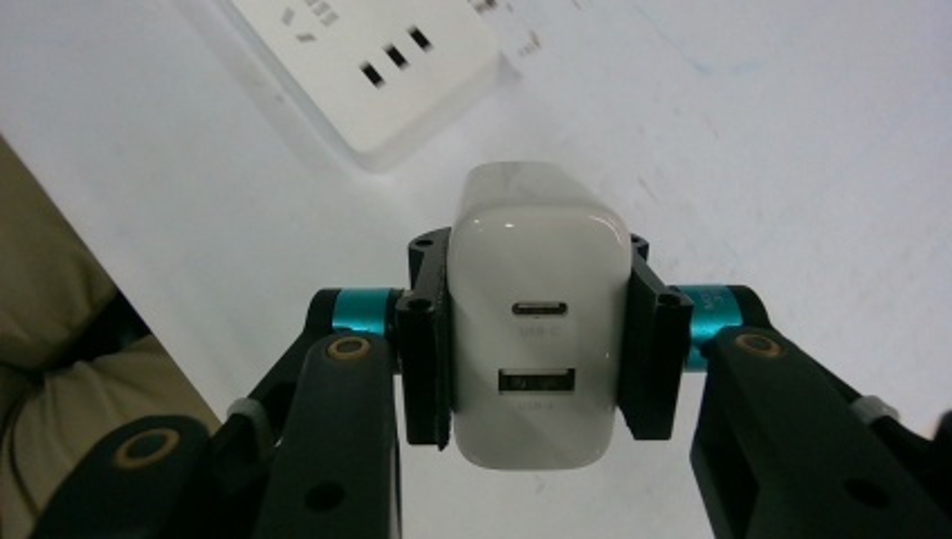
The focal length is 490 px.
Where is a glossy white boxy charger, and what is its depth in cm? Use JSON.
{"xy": [539, 241], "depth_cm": 8.7}
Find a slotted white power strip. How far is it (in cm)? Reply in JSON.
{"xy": [387, 61], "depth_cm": 22.4}
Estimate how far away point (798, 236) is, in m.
0.25
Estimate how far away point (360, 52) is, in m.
0.22
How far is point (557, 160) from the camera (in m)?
0.25
